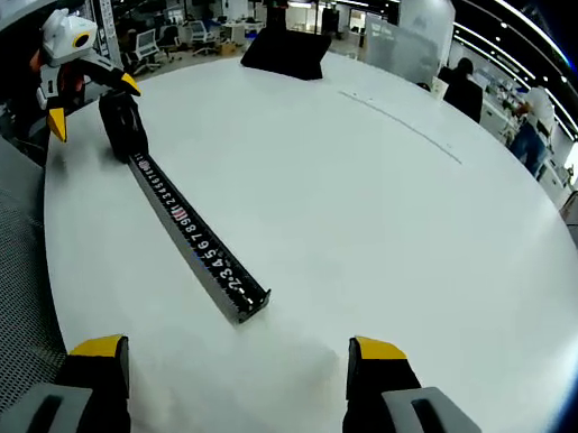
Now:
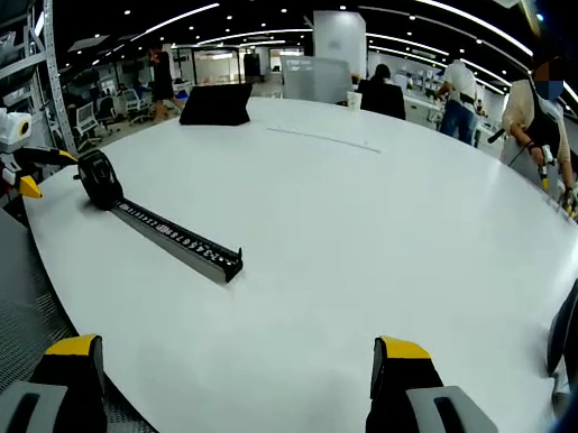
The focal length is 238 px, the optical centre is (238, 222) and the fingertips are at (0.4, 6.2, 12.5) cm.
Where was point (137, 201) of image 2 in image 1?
[160, 160]
